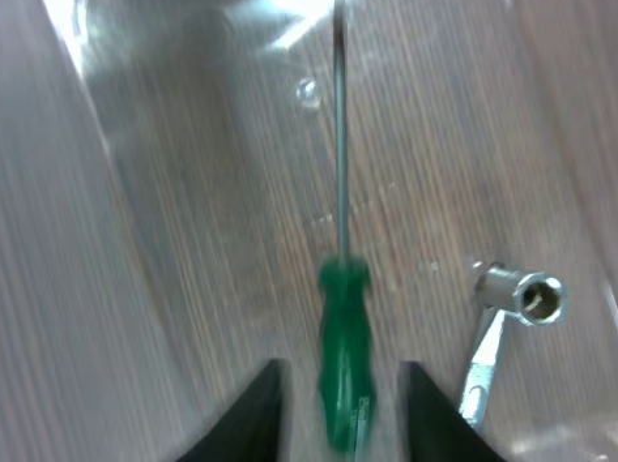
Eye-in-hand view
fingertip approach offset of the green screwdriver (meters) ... 0.050
